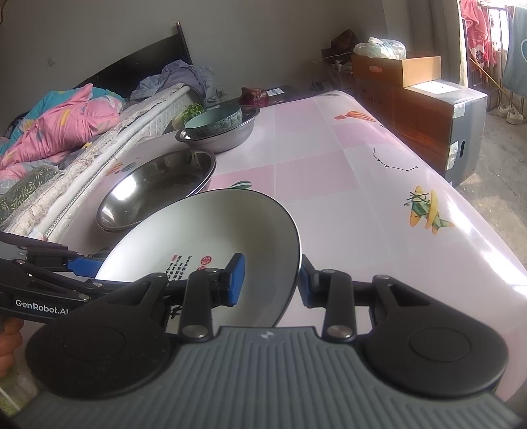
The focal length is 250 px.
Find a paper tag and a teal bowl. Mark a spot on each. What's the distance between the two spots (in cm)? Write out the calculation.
Paper tag: at (434, 87), depth ~ 76.0 cm
Teal bowl: at (227, 118), depth ~ 40.6 cm
Difference across the image ~ 82.7 cm
Depth difference = 76.0 - 40.6 = 35.4 cm
Total distance = sqrt(difference across the image**2 + depth difference**2) = sqrt(82.7**2 + 35.4**2) = 90.0 cm
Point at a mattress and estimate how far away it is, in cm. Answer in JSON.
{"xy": [66, 186], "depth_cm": 48.0}
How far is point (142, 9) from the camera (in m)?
1.348
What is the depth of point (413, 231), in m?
0.197
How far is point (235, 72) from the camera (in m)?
1.756
